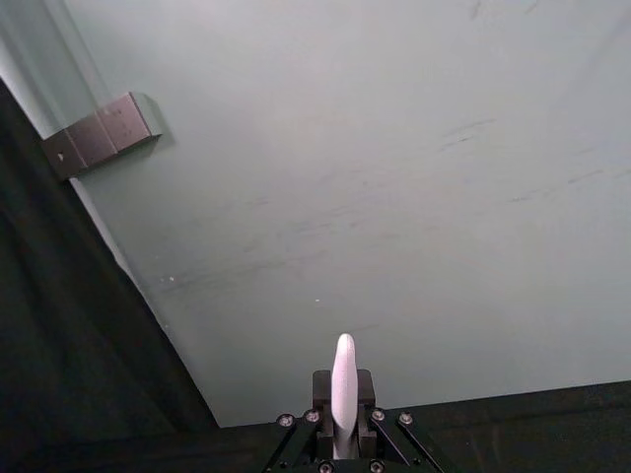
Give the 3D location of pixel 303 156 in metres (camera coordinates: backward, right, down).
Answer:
(-0.726, -0.021, -0.151)

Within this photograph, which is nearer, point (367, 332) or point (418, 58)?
point (418, 58)

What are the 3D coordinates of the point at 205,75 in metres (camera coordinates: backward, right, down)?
(-0.710, -0.200, -0.297)

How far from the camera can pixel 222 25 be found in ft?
2.19

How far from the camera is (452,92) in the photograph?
2.063 feet

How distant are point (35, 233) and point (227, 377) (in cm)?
53.9

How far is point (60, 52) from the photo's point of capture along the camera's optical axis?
75.4cm

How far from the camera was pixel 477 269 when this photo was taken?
727 mm

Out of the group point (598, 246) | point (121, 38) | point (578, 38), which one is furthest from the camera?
point (121, 38)

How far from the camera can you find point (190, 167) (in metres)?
0.79

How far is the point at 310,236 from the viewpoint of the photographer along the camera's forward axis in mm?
782

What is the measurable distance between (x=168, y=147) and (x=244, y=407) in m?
0.67

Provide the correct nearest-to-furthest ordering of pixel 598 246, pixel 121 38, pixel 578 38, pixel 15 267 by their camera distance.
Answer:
pixel 578 38 < pixel 598 246 < pixel 121 38 < pixel 15 267

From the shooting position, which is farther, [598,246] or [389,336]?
[389,336]

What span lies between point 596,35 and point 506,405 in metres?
0.53

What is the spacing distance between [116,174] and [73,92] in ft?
0.59

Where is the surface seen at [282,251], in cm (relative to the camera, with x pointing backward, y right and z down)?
(-80.9, -6.7, 3.1)

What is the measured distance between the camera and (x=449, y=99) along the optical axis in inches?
24.93

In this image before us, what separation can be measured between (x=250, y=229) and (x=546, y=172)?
0.55 meters

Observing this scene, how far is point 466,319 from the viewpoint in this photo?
2.522 feet

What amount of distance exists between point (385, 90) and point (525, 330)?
20.78 inches

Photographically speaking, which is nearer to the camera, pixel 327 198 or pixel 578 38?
pixel 578 38

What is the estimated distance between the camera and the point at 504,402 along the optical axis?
1.481 ft
